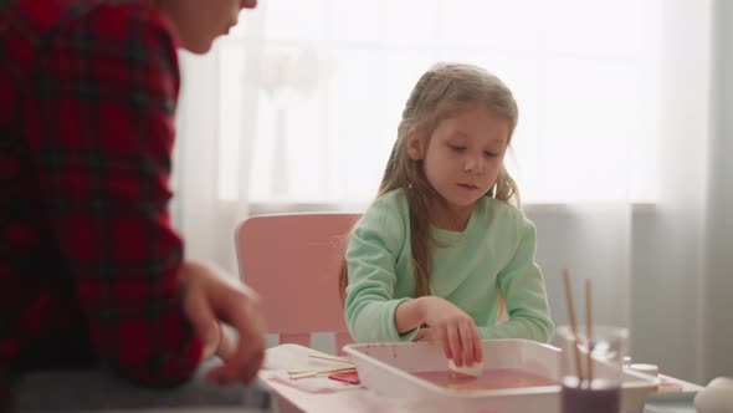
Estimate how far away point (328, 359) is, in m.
2.086
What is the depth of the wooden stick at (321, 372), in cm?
198.9
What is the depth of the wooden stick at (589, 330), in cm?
164.3
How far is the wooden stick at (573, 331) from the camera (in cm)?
164.4
